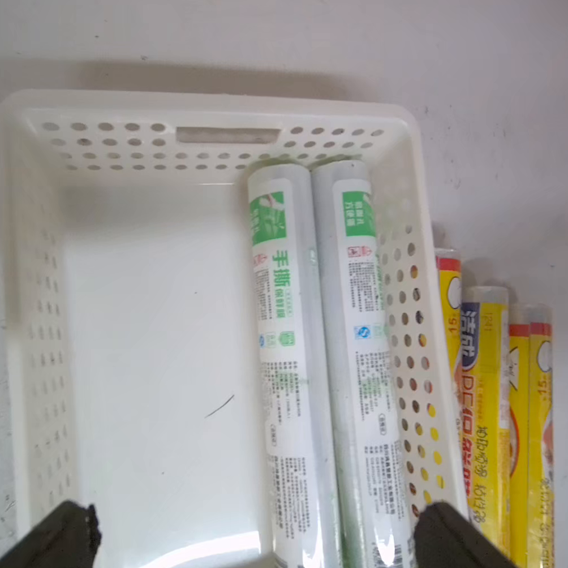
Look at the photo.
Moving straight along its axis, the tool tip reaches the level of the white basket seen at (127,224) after 21.4 cm.
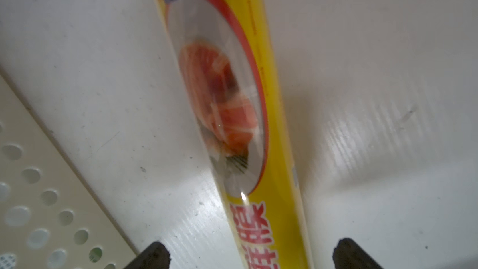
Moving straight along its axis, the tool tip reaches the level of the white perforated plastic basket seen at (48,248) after 0.6 cm.
